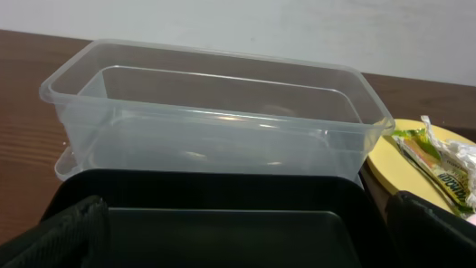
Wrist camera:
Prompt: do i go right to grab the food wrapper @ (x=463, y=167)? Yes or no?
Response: Yes

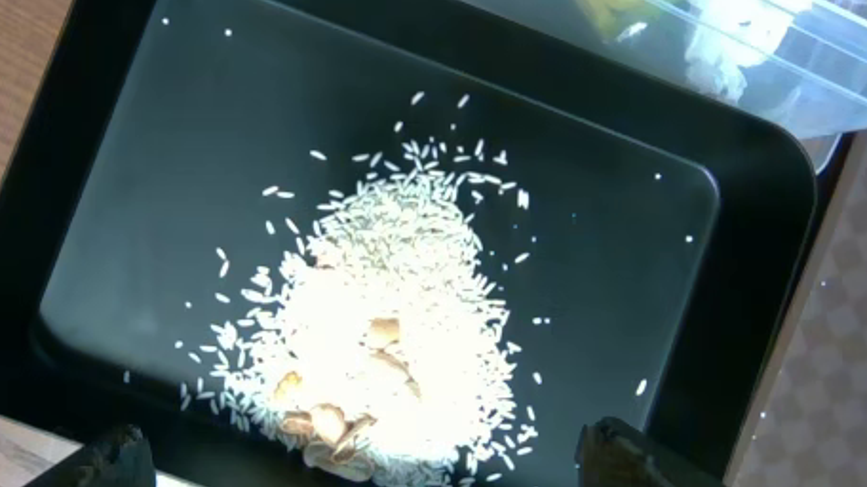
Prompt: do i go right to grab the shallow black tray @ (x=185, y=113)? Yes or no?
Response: No

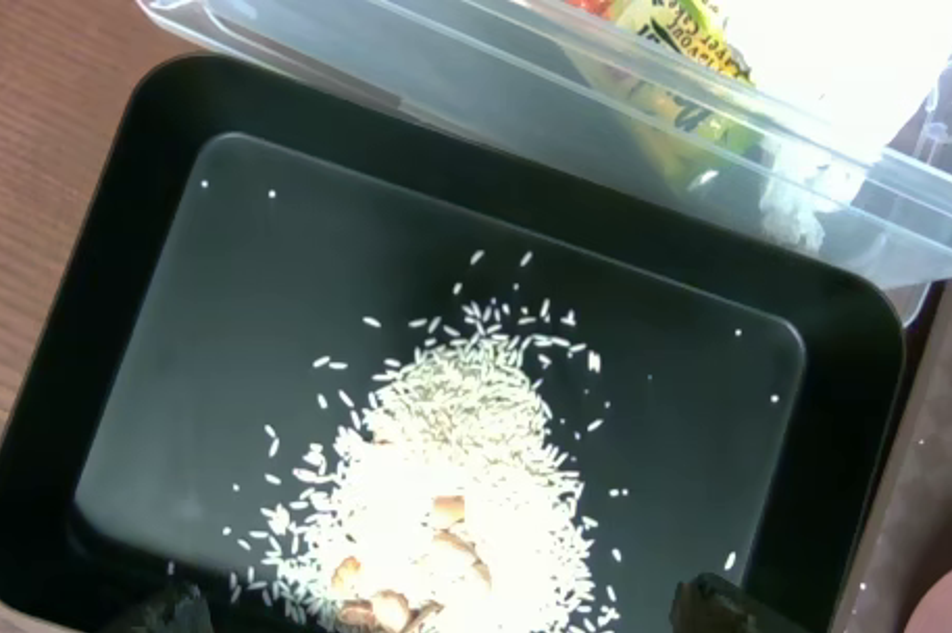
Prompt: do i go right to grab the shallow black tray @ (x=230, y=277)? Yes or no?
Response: No

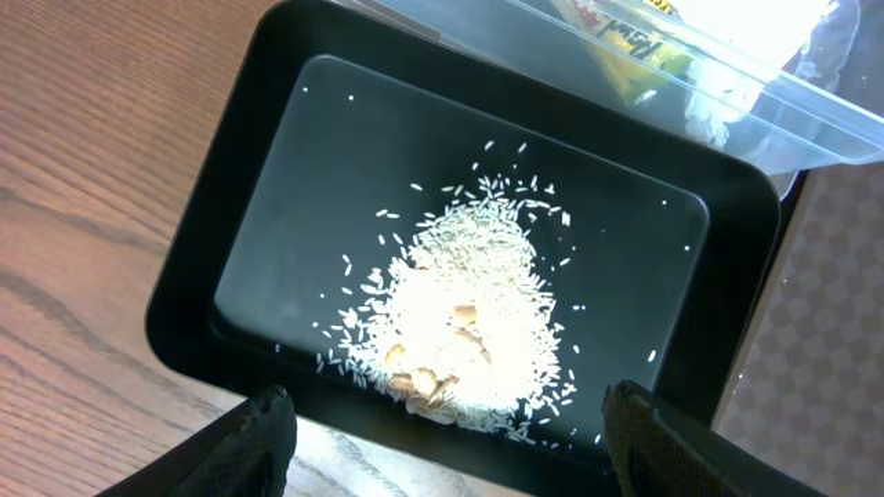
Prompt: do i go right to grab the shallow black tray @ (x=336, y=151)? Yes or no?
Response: No

